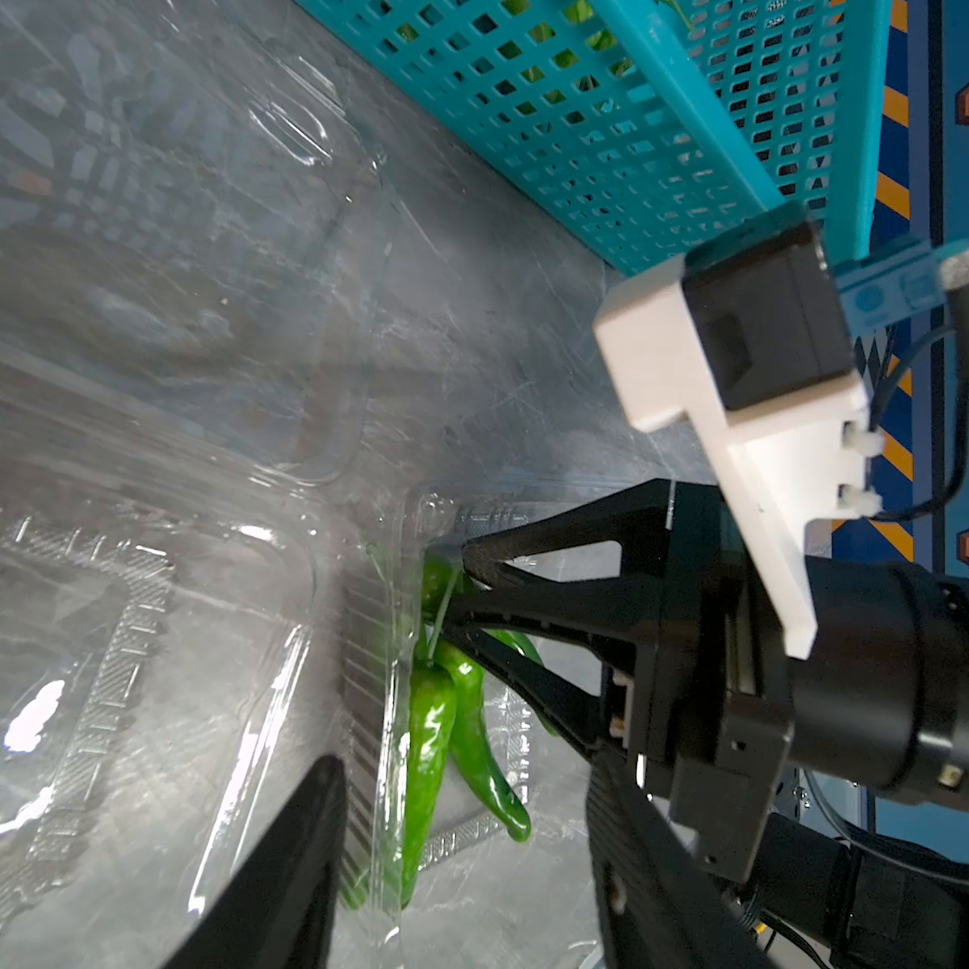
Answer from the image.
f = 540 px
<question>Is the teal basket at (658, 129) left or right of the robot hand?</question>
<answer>right</answer>
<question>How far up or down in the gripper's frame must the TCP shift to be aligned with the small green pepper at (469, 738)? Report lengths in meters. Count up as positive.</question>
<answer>-0.10</answer>
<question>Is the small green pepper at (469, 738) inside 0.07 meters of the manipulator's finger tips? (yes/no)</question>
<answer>no</answer>
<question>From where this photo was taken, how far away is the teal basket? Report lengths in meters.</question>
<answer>0.17</answer>
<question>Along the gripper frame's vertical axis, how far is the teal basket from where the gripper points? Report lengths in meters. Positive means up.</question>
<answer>0.10</answer>
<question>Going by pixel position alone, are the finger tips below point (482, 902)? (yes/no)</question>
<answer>no</answer>
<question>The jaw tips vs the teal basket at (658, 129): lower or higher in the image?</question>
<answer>lower</answer>
